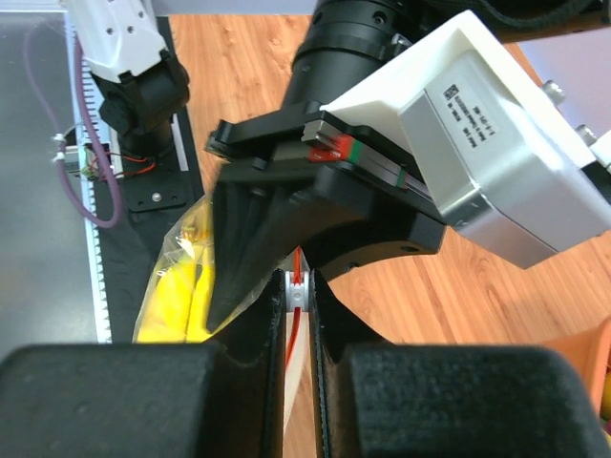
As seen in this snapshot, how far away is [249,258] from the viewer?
15.7 centimetres

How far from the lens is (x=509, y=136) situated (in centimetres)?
7.5

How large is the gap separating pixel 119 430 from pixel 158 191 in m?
0.467

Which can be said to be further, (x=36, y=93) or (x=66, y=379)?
(x=36, y=93)

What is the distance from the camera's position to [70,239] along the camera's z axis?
16.55 inches

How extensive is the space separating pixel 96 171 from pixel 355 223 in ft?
1.390

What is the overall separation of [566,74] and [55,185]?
0.896 meters

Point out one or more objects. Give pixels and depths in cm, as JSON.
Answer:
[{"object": "printed label", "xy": [473, 94], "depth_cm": 8.6}]

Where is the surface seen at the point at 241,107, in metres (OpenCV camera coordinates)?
(-0.090, -0.180, 0.554)

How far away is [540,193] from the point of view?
71 millimetres

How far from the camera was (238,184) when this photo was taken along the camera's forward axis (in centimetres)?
16.7

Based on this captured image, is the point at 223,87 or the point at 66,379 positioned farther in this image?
the point at 223,87

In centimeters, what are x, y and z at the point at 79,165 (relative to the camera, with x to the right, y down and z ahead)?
(-27.7, -7.7, 45.7)

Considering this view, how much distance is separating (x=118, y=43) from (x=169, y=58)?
0.054 meters

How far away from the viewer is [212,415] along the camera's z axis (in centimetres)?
3.2

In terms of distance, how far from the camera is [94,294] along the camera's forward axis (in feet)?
1.321

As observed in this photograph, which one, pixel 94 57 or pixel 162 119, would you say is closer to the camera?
pixel 94 57

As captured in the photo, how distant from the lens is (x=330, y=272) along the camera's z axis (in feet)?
0.560
